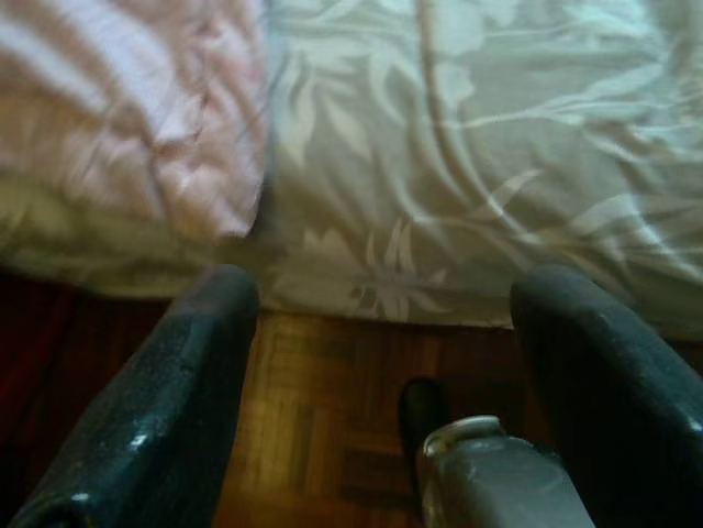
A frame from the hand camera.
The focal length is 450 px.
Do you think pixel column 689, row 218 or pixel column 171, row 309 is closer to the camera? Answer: pixel column 171, row 309
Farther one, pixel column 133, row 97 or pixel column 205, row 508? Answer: pixel column 133, row 97
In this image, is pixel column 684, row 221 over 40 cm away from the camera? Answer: no
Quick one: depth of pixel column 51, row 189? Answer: 26.4 cm
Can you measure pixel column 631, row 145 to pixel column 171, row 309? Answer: 26.2 cm
